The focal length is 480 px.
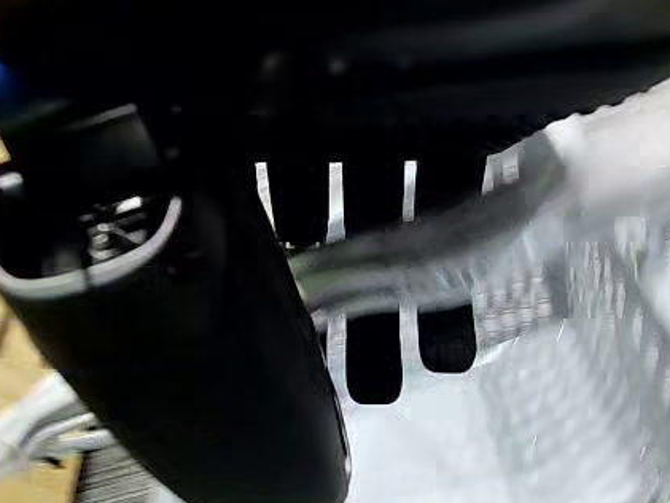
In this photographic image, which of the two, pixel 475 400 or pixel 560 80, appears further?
pixel 475 400

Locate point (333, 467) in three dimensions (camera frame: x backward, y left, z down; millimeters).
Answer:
(-90, 0, 43)

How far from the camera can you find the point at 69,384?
65mm

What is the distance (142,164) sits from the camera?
0.199ft

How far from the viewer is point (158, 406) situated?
0.07 metres

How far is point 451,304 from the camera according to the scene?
104mm

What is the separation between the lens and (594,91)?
6.7 cm

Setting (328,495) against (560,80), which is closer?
(560,80)

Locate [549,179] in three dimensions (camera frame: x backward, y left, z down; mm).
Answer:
(-118, -51, -17)

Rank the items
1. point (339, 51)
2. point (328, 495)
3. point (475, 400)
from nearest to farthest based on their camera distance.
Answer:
1. point (339, 51)
2. point (328, 495)
3. point (475, 400)

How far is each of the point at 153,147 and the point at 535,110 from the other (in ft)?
0.17

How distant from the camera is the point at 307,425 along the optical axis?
0.08 metres

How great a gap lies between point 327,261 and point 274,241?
29 millimetres

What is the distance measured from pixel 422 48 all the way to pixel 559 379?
0.32 m

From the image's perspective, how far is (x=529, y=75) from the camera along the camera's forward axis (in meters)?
0.06

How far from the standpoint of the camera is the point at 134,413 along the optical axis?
0.217ft

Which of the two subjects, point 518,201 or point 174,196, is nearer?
point 174,196

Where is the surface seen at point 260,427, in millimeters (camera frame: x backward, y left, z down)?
(-73, 12, 28)

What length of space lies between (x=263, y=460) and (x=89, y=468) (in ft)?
2.92

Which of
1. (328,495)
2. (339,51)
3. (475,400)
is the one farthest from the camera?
(475,400)

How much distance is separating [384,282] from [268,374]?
0.131 ft

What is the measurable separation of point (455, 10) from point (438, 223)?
0.155ft

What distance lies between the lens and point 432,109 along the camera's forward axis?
0.07 metres
